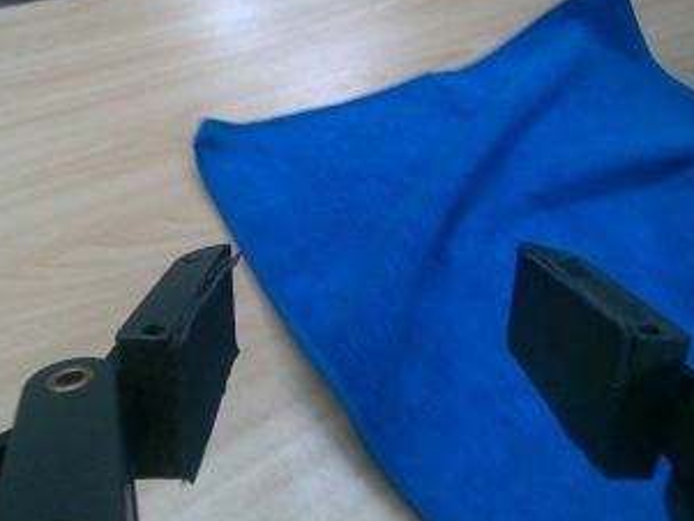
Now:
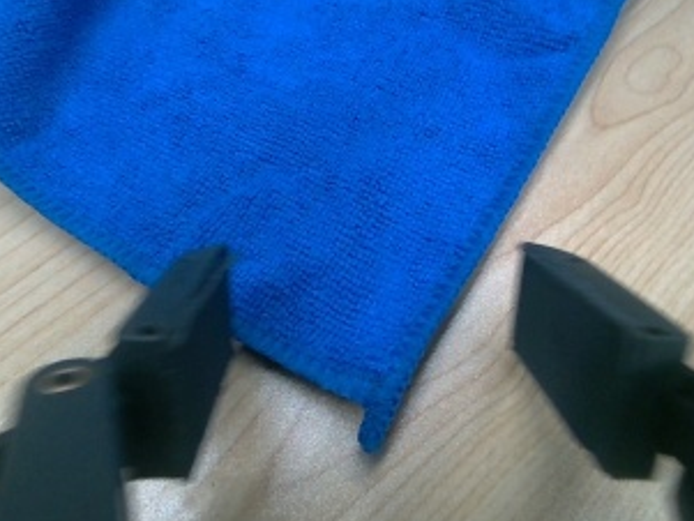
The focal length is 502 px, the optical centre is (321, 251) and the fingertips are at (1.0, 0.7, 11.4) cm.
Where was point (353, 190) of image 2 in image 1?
out of view
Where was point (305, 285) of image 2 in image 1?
out of view
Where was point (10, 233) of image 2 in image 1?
[367, 511]
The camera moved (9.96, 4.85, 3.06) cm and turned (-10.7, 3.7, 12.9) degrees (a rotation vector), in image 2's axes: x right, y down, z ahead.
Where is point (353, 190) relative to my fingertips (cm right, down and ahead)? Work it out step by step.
In image 1: out of view, so can't triangulate
Depth ≈ 11.2 cm
Right of the camera = (x - centre x) × depth / focal length = (353 - 321) × 11.2 / 502 = 0.7 cm
Down from the camera = (y - centre y) × depth / focal length = (190 - 251) × 11.2 / 502 = -1.4 cm
Offset = (right, down, depth) - fingertips = (0.7, -1.4, 11.2) - (1.0, 0.7, 11.4) = (-0.3, -2.1, -0.2) cm
Is that point where the fingertips would close? no
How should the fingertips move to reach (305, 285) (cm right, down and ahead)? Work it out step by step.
In image 1: out of view, so can't triangulate
Depth ≈ 10.1 cm
Right of the camera = (x - centre x) × depth / focal length = (305 - 321) × 10.1 / 502 = -0.3 cm
Down from the camera = (y - centre y) × depth / focal length = (285 - 251) × 10.1 / 502 = 0.7 cm
Offset = (right, down, depth) - fingertips = (-0.3, 0.7, 10.1) - (1.0, 0.7, 11.4) = (-1.3, 0.0, -1.3) cm
Is that point where the fingertips would close? yes
